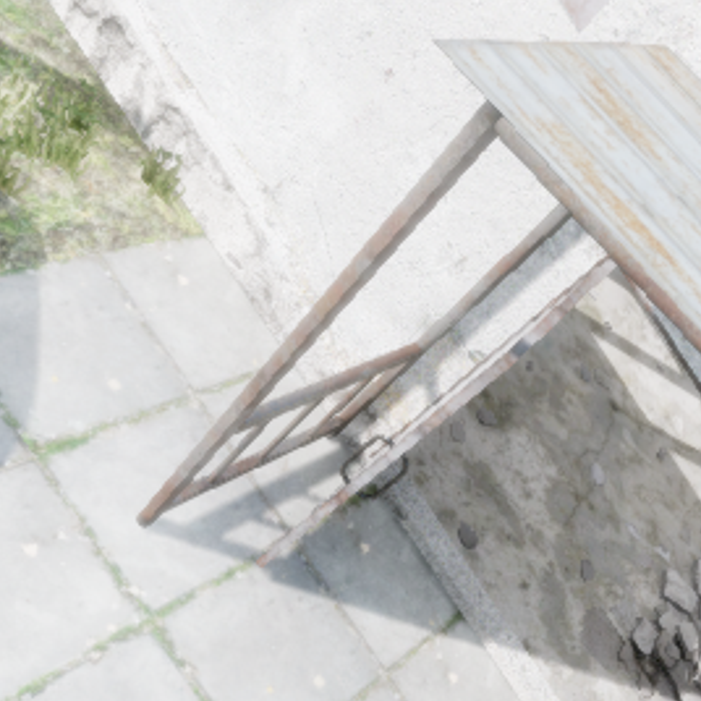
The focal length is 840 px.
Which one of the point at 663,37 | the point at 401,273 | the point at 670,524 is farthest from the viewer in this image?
the point at 670,524

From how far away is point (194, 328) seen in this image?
5.48 meters

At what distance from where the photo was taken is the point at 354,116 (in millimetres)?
4884

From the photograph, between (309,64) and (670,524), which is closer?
(309,64)

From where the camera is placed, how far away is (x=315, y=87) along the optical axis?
198 inches

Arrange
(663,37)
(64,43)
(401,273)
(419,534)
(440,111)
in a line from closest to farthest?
(663,37), (440,111), (401,273), (419,534), (64,43)

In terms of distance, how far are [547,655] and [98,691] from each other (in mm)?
2933

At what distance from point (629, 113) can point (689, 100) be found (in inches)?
22.5

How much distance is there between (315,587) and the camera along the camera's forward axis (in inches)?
191

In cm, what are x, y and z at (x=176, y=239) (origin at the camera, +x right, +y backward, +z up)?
(-104, -581, 61)

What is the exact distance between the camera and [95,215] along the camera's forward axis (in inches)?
220

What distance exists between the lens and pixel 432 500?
5572mm

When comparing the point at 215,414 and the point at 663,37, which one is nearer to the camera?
the point at 663,37

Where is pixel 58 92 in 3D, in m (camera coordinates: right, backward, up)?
(-1.63, -5.69, 1.39)

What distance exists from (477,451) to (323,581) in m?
1.73

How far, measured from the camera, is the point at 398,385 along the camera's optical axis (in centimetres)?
516

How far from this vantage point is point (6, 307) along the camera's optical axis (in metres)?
4.91

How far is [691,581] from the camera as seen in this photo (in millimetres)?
6572

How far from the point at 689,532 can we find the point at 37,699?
5423 millimetres

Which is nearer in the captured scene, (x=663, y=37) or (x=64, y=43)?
(x=663, y=37)

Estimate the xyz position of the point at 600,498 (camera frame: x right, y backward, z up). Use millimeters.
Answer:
(2044, -6540, -1207)

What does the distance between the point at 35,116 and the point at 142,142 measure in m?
0.64

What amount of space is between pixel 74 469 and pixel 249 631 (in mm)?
1227
